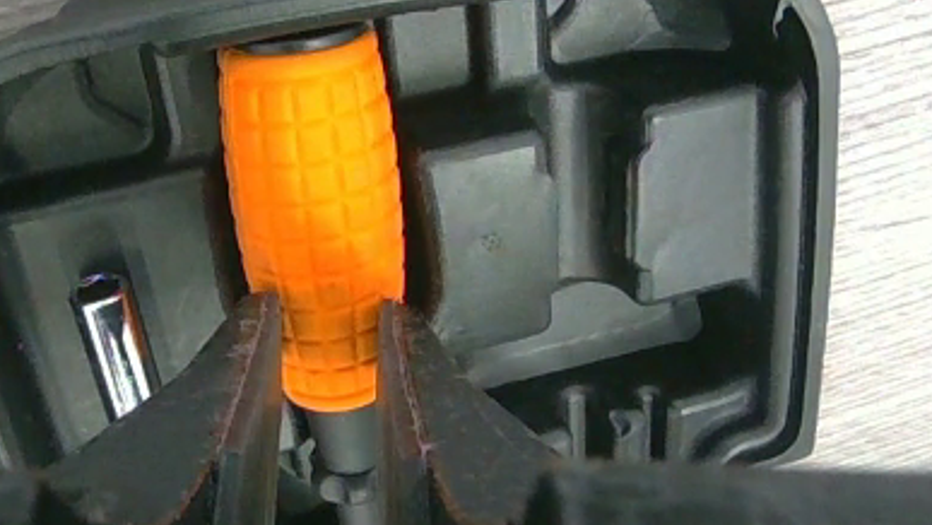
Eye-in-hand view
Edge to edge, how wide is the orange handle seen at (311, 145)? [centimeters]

2.5 cm, roughly.

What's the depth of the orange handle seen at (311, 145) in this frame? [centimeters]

Approximately 13.6 cm.

